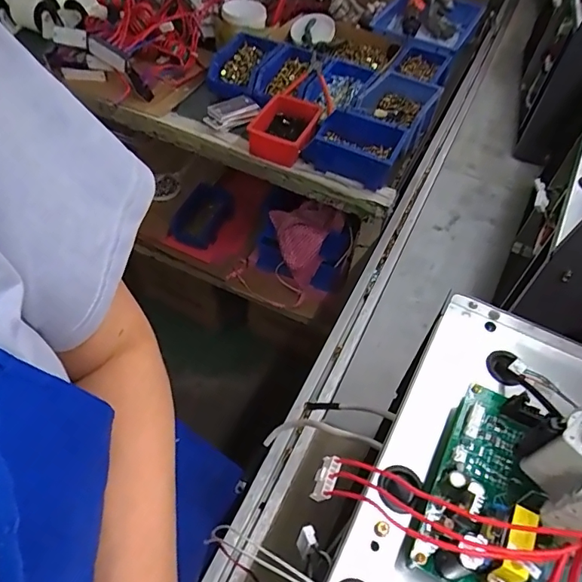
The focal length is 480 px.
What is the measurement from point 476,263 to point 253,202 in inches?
23.09

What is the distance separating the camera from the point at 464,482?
280 mm

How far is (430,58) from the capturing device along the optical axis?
3.489 feet

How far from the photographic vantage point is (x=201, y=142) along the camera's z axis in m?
0.91

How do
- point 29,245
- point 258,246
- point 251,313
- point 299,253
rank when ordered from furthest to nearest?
point 251,313, point 258,246, point 299,253, point 29,245

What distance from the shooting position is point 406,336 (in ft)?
2.28

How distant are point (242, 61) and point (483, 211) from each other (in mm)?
575

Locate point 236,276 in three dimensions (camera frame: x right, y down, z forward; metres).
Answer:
(-0.130, -0.035, 1.153)

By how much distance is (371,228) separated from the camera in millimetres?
850

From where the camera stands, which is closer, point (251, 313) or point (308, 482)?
point (308, 482)

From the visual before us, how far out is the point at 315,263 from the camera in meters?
1.05

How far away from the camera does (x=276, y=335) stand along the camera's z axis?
1429 millimetres

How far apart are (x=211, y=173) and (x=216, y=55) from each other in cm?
32.7

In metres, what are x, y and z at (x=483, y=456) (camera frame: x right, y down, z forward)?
(0.124, 0.106, 0.312)

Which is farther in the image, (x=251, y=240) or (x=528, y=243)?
(x=251, y=240)

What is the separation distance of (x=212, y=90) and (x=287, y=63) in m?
0.17

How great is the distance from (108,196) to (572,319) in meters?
0.44

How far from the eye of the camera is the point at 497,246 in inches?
32.38

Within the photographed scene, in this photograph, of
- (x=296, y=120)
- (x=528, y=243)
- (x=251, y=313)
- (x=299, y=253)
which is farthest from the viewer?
(x=251, y=313)

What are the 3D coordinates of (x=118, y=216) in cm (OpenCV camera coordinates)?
(-10.1, -4.4, 28.5)

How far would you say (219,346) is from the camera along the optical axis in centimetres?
149.0

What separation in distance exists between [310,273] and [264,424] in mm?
600

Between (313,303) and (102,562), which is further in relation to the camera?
(313,303)
